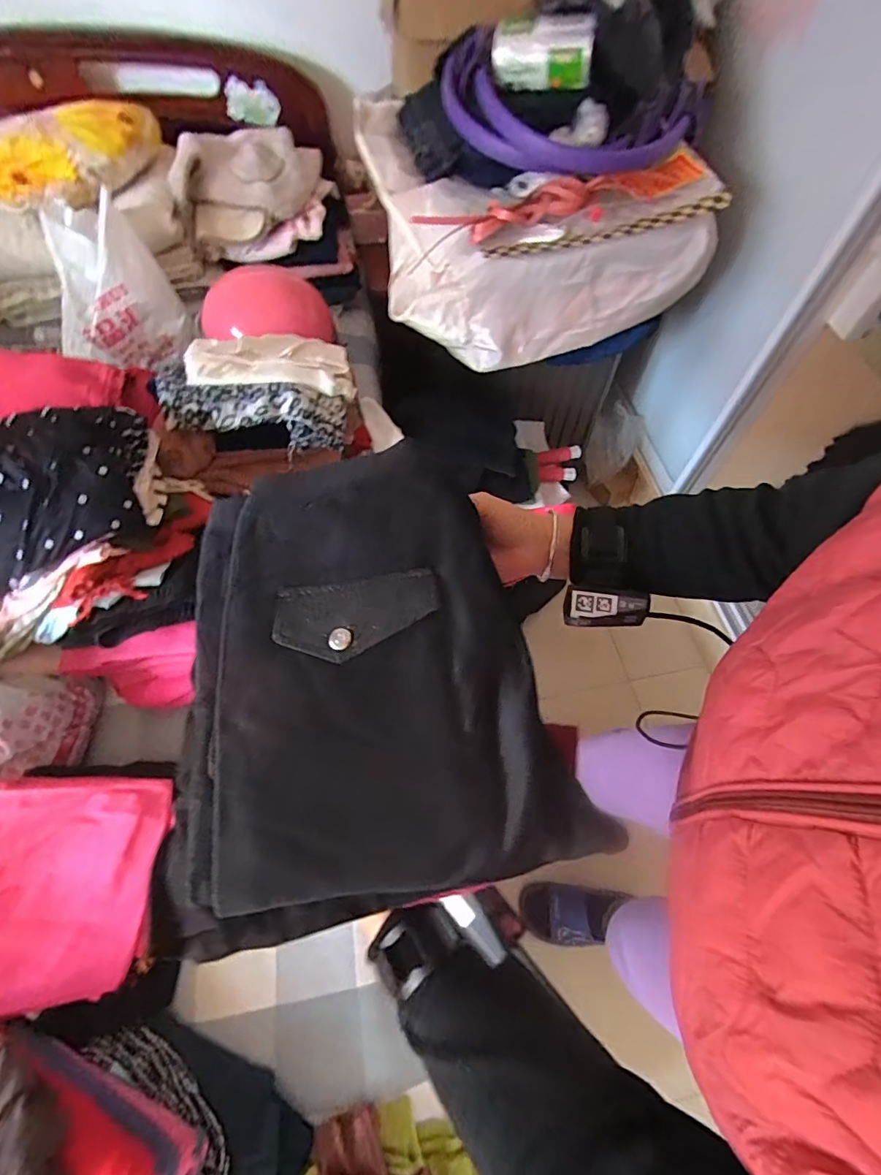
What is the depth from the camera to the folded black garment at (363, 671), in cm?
34.6
